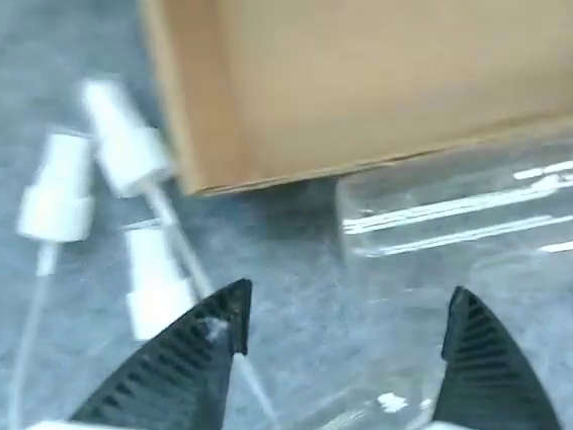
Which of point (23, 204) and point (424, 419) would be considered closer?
point (424, 419)

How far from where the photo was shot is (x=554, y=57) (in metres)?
0.135

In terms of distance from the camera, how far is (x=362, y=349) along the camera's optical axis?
0.536ft

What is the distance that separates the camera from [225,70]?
16.2 cm

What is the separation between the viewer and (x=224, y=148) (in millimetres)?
151

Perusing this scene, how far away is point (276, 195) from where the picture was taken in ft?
0.550

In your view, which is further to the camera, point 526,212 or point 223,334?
point 526,212

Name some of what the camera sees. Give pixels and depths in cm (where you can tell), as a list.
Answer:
- clear capless bottle (474, 209)
- spray tops (121, 141): 16.1 cm

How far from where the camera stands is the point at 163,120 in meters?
0.177

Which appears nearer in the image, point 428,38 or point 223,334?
point 223,334

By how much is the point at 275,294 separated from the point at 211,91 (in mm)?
77

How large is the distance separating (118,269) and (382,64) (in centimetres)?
13.2

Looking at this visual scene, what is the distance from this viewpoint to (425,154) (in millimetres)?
116

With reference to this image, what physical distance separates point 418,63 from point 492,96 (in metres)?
0.025

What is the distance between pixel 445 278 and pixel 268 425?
0.292 ft

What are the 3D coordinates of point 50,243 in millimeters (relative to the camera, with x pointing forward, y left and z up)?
(201, 102, -12)

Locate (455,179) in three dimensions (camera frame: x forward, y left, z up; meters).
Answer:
(0.148, -0.055, 0.012)

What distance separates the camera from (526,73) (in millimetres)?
138
